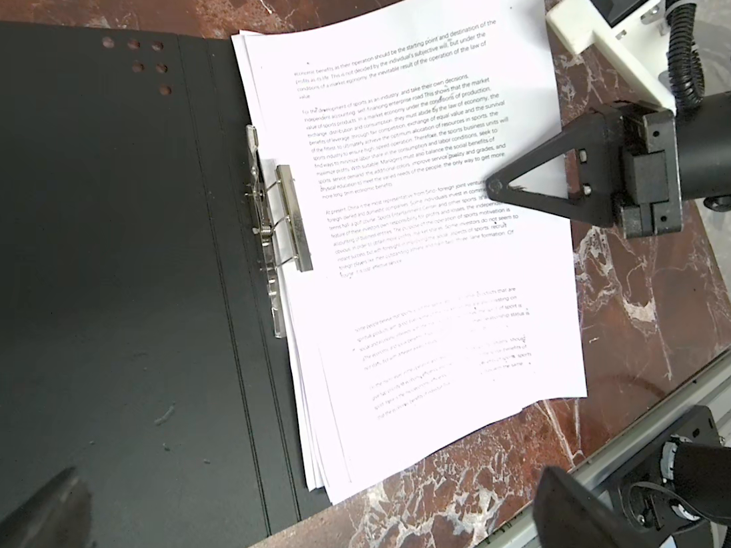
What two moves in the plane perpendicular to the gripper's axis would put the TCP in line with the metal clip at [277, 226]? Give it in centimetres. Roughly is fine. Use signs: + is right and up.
(-2, -4)
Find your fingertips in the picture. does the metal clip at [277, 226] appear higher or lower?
higher
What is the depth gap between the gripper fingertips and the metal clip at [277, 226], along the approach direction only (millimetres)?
211
